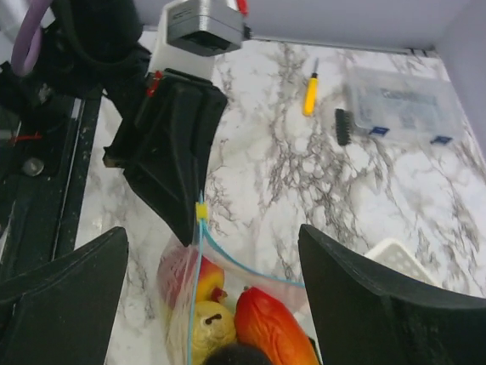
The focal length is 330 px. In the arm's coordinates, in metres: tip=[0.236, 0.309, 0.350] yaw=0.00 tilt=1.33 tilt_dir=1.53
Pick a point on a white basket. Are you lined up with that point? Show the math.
White basket: pixel (390, 253)
Going straight down, the gripper lands at: (196, 281)
Offset right in the picture ≈ 0.270 m
Offset up in the picture ≈ 0.070 m
Picture right, in the arm's axes = (cos(yaw), sin(yaw)) = (cos(0.00), sin(0.00)) = (1.000, 0.000)
Picture up, in the arm's axes = (-sin(yaw), cos(yaw)) = (0.000, 1.000)
Move = offset right × picture right + offset up × picture up = 0.270 × (1.000, 0.000) + 0.070 × (0.000, 1.000) = (0.270, 0.070) m
Target = tip + move = (0.236, 0.309) + (0.270, 0.070) = (0.506, 0.379) m
Length of the move = √(0.270² + 0.070²) = 0.279 m
Lined up (within 0.02 m)? 0.279 ≥ 0.02, so no
